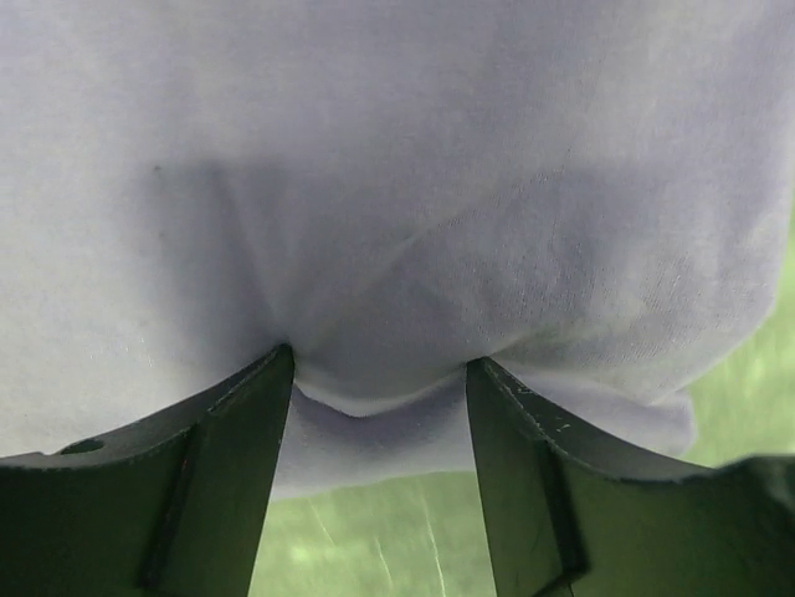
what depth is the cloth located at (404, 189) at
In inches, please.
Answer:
5.1 inches
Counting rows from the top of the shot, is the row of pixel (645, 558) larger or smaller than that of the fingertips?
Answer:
Larger
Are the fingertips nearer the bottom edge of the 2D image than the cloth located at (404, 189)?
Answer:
Yes
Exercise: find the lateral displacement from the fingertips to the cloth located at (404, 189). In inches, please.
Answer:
Right by 0.3 inches
